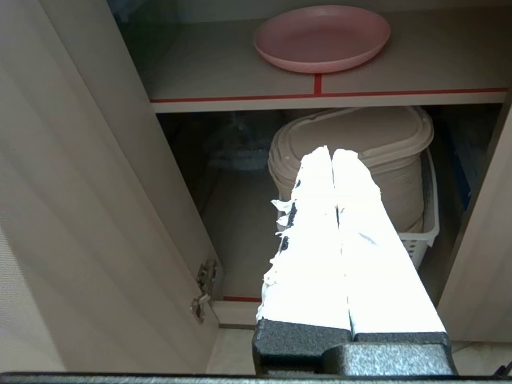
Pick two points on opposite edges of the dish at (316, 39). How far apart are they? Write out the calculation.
Actual size ~ 19.5 cm
Edge pixels: (253, 39), (388, 39)
Size in the image = 388 - 253 = 135 px
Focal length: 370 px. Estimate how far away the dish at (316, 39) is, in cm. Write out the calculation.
Depth = focal length * actual size / size in the image = 370 * 19.5 / 135 = 53.4 cm
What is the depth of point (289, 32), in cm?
57.9
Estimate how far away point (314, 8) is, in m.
0.604
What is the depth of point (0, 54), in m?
0.269
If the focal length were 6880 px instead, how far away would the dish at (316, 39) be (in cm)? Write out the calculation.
Depth = focal length * actual size / size in the image = 6880 * 19.5 / 135 = 993.8 cm
